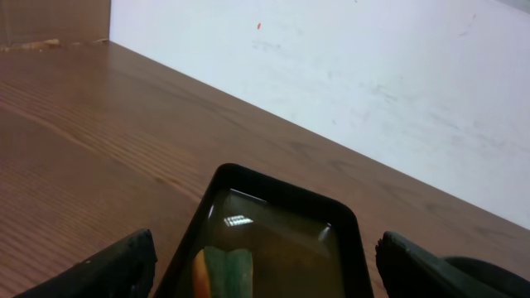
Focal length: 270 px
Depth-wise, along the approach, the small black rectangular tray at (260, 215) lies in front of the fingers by 0.201 m.
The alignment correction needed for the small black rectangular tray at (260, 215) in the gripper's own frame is 0.007 m left and 0.155 m down.
